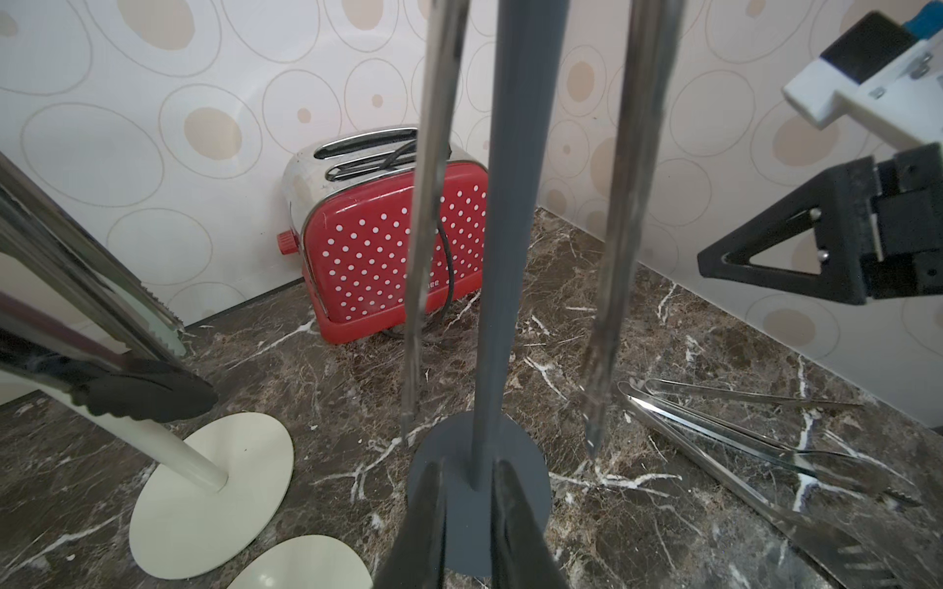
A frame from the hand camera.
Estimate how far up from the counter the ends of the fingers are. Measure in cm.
25.0

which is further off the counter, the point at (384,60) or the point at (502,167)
point at (502,167)

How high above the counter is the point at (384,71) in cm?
24.1

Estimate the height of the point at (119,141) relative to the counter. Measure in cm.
21.9

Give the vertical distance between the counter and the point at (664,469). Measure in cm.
0.0

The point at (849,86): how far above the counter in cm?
30.4

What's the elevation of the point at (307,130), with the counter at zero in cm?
18.8

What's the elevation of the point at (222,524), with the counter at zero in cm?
0.0

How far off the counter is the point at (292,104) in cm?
22.2

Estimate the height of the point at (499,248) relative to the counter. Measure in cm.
27.3

